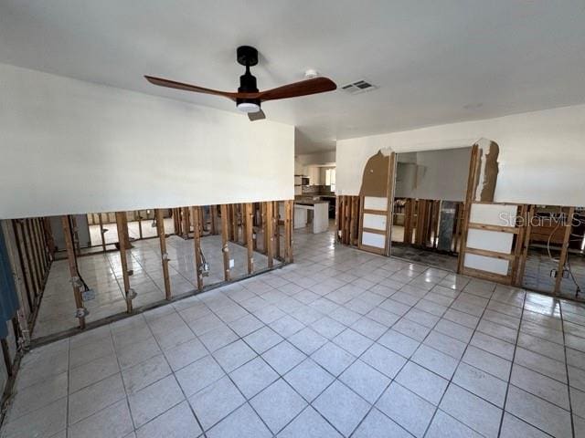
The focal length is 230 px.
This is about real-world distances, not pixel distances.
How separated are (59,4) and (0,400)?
2.69 metres

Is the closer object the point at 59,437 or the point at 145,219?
the point at 59,437

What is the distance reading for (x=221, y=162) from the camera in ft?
11.1

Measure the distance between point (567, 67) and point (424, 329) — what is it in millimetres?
2764

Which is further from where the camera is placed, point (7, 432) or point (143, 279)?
point (143, 279)

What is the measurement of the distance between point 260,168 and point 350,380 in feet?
10.2

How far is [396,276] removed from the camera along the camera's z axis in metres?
3.97

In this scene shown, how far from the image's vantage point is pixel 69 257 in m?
2.47

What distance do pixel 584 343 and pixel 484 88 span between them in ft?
9.32

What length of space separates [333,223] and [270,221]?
16.8 feet

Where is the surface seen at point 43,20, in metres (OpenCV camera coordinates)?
(-1.55, -1.24, 1.44)

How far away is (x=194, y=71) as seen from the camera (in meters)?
2.13

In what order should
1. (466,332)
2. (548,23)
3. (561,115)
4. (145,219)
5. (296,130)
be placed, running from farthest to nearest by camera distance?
1. (145,219)
2. (296,130)
3. (561,115)
4. (466,332)
5. (548,23)

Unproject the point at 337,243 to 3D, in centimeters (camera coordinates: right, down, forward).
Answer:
(118, 63, 604)

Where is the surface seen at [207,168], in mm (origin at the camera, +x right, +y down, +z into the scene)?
(-1206, -716, 3264)

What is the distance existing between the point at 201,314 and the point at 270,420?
5.30ft

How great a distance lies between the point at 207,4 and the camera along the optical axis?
1312 millimetres

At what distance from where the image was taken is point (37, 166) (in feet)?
7.18

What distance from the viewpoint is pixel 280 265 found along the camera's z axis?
4.44 metres

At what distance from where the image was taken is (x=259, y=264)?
15.0 feet

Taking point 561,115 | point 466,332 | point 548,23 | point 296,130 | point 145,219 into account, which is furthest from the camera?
point 145,219

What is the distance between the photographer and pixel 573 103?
2920mm

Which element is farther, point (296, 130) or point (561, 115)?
point (296, 130)
